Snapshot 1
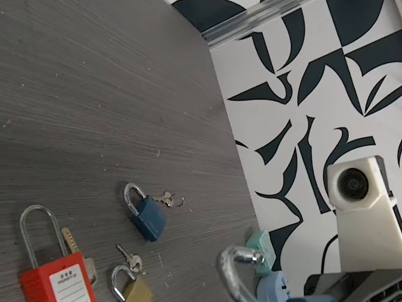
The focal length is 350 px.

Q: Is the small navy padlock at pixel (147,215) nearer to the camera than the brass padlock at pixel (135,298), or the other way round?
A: The brass padlock.
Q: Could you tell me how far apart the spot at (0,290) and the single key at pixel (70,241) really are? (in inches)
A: 2.5 in.
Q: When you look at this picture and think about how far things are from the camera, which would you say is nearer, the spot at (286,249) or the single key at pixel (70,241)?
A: The single key at pixel (70,241).
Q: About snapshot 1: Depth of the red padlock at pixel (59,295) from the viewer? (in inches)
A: 10.5 in.
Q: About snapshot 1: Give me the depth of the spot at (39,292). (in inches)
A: 10.3 in.
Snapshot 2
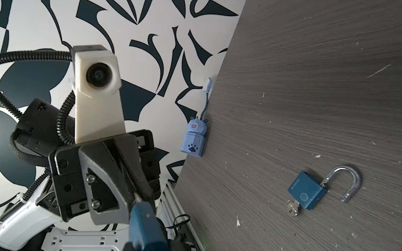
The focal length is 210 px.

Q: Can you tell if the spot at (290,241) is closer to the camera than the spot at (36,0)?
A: Yes.
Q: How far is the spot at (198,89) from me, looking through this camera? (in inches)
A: 30.1 in.
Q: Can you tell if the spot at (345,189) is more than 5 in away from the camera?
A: Yes.
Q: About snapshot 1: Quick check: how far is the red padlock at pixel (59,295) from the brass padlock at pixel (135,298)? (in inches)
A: 3.6 in.
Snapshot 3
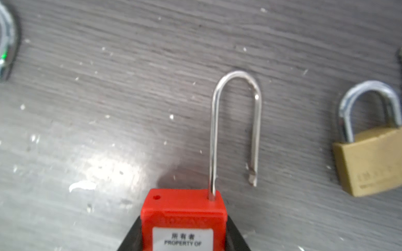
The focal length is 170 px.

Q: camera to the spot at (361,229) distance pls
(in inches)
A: 4.4 in.
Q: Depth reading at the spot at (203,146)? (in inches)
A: 3.9 in.
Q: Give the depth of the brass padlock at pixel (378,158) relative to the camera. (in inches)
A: 3.7 in.
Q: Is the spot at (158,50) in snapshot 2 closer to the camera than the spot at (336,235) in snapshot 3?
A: No.
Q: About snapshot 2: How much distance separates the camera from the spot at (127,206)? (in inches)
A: 4.7 in.
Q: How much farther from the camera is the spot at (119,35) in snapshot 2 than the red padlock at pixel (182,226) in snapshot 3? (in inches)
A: 21.8 in.
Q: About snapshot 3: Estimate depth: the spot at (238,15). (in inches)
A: 3.5 in.
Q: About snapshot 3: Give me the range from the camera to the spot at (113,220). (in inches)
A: 4.0 in.
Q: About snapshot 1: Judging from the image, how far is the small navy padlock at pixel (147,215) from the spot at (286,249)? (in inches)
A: 19.0 in.
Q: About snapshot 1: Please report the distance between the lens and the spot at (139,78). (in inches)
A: 20.3 in.
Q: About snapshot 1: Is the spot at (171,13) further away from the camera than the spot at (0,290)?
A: Yes.
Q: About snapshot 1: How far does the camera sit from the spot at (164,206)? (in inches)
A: 18.1 in.
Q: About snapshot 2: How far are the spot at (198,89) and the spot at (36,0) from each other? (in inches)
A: 21.9 in.
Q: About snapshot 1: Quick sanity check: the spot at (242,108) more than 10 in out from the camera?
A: Yes.
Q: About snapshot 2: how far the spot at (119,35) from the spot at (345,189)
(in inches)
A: 25.1 in.
